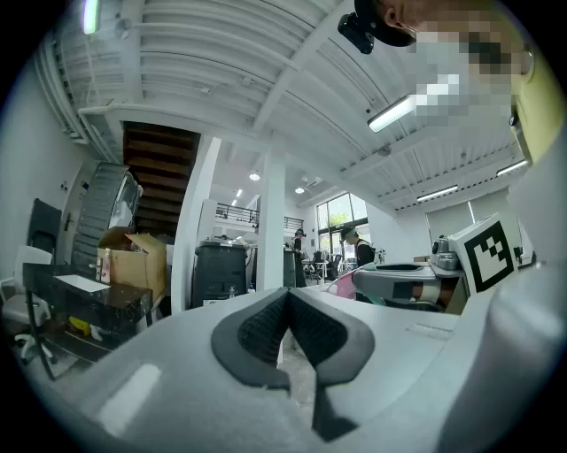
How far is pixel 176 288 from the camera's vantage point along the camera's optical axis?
0.96 meters

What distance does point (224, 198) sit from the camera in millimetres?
6558

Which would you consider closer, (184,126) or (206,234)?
(184,126)

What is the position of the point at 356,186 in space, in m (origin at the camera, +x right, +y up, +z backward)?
(1.632, 0.884, -2.774)

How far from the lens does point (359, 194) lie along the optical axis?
113.83 inches

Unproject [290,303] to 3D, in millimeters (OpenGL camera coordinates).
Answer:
(4, -63, -97)

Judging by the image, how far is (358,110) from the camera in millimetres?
1237

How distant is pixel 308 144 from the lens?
189.0cm

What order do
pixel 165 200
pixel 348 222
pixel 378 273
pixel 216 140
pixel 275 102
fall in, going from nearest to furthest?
1. pixel 378 273
2. pixel 275 102
3. pixel 216 140
4. pixel 165 200
5. pixel 348 222

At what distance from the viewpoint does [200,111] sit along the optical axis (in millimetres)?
1139

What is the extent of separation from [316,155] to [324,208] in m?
5.20

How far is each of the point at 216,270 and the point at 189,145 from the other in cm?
179.8

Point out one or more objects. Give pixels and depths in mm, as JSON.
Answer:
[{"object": "bottle", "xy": [343, 284], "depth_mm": 180}]

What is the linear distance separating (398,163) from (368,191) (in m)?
1.14

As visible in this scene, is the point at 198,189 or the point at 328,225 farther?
the point at 328,225

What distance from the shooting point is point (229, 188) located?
6592 mm

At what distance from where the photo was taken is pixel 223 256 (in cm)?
135.1

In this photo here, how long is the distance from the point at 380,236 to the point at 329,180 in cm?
412.9
